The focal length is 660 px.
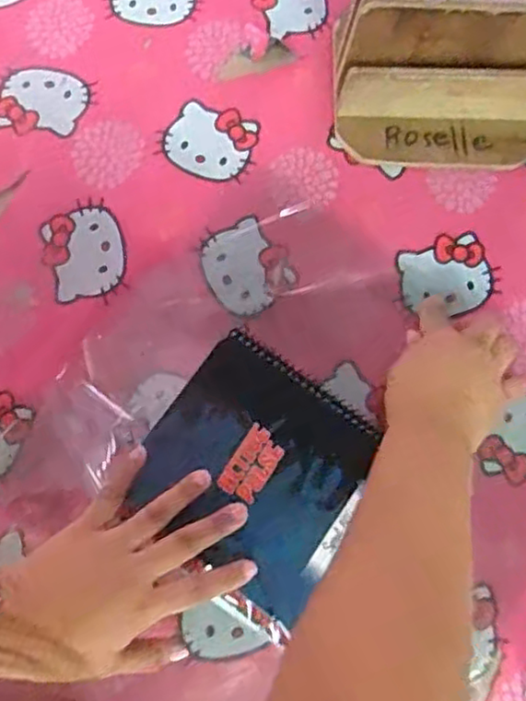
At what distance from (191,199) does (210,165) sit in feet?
0.122

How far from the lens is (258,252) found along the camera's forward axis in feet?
1.849

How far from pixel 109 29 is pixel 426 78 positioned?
0.983ft

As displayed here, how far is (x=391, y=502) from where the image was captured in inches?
15.65

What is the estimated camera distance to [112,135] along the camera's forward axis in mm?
580

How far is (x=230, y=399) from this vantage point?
1.587ft

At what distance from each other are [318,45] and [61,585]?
1.663 feet

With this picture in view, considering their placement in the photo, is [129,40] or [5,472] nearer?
[5,472]

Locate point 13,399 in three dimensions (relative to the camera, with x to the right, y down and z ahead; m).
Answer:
(-0.203, 0.039, 0.528)

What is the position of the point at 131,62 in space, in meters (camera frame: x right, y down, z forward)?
(-0.123, -0.269, 0.591)

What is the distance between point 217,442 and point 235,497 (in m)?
0.040

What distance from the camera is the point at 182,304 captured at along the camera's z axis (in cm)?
55.7

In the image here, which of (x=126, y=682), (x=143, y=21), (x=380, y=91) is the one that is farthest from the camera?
(x=143, y=21)

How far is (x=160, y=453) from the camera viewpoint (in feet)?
1.543

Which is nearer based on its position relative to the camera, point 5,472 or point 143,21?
point 5,472

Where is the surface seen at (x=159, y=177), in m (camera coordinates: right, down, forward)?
(-0.092, -0.155, 0.576)

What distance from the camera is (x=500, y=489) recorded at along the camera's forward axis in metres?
0.544

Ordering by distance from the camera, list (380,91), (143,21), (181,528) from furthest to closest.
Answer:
(143,21) → (380,91) → (181,528)

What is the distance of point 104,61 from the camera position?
591mm

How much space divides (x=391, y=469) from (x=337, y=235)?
0.236m

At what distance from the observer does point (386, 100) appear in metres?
0.561

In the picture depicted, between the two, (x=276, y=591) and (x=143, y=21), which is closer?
(x=276, y=591)

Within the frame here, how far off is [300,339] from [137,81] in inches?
11.13
